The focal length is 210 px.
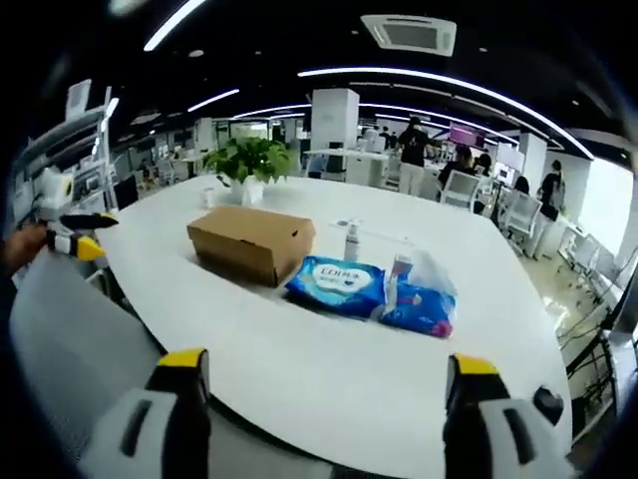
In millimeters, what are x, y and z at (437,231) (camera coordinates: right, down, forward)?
(399, -93, 698)

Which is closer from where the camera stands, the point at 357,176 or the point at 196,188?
the point at 196,188

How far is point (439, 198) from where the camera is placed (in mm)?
2458

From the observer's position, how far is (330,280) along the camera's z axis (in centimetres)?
38.6

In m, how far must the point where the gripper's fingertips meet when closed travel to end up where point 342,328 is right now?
0.219

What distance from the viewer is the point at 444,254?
1.815 ft

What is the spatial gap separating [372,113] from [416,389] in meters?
7.178

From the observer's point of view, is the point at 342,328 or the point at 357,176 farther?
the point at 357,176

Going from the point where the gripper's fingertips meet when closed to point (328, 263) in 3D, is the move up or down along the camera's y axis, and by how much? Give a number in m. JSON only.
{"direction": "up", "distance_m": 0.040}

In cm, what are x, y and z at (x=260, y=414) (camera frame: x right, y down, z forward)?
(-8.7, 20.2, 20.2)

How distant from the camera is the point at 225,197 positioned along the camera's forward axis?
958 millimetres

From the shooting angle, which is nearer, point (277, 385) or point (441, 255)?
point (277, 385)

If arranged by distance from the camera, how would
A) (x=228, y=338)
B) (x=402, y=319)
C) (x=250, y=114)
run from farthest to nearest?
(x=250, y=114) → (x=402, y=319) → (x=228, y=338)

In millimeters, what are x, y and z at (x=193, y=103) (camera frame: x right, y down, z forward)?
(-3895, -4422, 3878)

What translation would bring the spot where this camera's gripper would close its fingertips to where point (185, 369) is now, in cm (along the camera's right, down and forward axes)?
(-7.7, -0.3, -5.8)

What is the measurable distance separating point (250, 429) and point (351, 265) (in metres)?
0.346

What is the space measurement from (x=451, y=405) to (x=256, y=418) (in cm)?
24.3

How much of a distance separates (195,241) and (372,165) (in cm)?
314.2

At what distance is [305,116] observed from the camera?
523.8 cm

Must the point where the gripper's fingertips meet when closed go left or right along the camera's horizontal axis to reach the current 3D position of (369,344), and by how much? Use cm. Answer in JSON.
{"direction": "right", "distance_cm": 5.3}

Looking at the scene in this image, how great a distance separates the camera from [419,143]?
2.348 m

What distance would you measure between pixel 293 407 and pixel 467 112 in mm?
7436

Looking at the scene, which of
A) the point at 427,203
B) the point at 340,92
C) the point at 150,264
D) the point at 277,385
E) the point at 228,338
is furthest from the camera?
the point at 340,92

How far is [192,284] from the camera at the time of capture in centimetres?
40.1

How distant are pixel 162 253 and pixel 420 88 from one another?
5.812 meters

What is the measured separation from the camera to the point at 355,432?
18.9 cm

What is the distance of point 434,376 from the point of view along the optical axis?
251 mm
